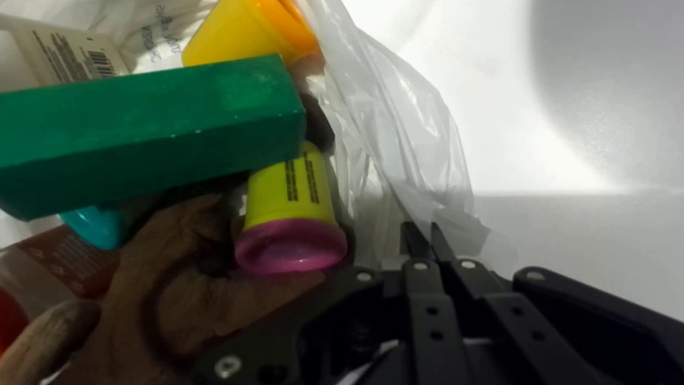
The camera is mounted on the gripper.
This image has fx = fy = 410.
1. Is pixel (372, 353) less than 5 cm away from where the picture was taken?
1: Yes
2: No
2
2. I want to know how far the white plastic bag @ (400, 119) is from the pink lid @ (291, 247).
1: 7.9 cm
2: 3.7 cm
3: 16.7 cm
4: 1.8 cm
1
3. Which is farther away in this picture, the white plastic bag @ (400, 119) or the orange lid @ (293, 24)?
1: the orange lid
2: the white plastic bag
2
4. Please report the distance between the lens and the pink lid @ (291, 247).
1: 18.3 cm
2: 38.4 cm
1
